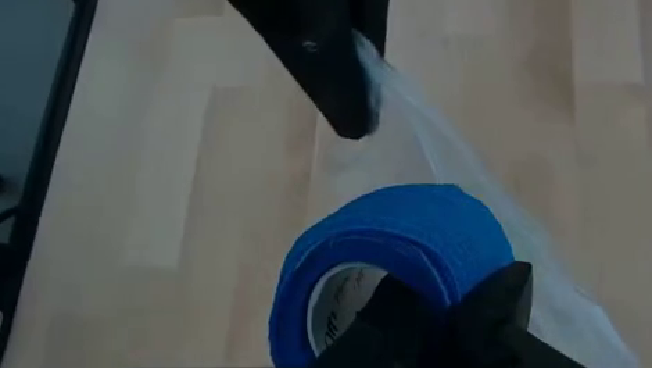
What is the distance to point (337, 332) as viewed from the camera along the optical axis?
4.12 inches

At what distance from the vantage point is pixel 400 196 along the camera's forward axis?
108mm

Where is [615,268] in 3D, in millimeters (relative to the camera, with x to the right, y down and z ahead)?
(168, 49, 242)

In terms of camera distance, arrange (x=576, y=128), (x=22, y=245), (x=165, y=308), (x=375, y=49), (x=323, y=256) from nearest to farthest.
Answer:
1. (x=323, y=256)
2. (x=375, y=49)
3. (x=576, y=128)
4. (x=165, y=308)
5. (x=22, y=245)

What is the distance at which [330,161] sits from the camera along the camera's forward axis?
12.19 inches

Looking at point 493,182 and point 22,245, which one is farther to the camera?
point 22,245

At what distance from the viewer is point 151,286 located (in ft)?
1.03

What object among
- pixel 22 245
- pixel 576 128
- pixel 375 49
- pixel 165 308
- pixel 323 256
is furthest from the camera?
pixel 22 245

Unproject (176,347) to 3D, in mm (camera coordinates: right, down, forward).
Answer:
(-95, 106, 297)

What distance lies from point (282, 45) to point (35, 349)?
0.30 meters

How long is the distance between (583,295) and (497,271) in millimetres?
191

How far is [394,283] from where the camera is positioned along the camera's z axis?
8.8 cm

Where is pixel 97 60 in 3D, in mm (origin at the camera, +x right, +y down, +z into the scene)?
(-184, -100, 390)

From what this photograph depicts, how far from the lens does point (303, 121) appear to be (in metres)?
0.32

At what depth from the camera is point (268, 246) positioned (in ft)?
0.99

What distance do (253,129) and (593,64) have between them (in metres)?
0.24

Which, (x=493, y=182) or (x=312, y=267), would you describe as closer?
(x=312, y=267)

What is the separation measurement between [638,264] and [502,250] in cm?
19.6

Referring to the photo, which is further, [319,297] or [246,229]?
[246,229]

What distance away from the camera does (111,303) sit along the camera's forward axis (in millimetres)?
319

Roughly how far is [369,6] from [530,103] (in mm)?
202

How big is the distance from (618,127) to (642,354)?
0.14 meters

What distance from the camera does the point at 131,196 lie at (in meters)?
0.34
